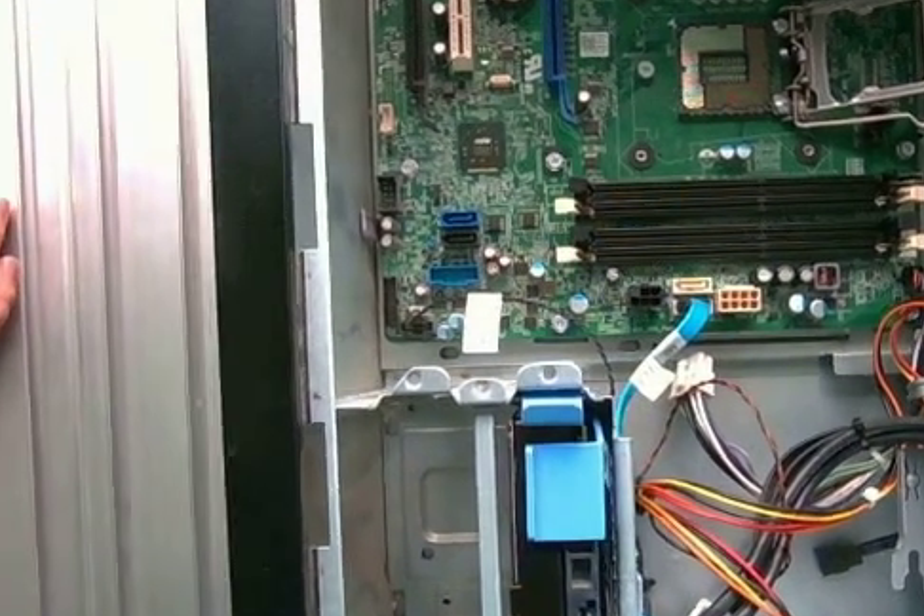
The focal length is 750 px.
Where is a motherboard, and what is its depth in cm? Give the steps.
Location: (647, 109)
Edge pixels: (375, 125), (923, 125)
Span in the image = 923 − 375 = 548 px
Real span ≈ 24.7 cm
Depth = focal length × real span / span in the image = 750 × 24.7 / 548 = 33.8 cm
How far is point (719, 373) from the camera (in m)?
0.35
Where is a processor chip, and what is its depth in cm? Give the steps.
Location: (727, 71)
Edge pixels: (683, 69), (769, 69)
Span in the image = 769 − 683 = 86 px
Real span ≈ 3.8 cm
Depth = focal length × real span / span in the image = 750 × 3.8 / 86 = 33.1 cm
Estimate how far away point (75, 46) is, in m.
0.36
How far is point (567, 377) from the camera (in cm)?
20.0
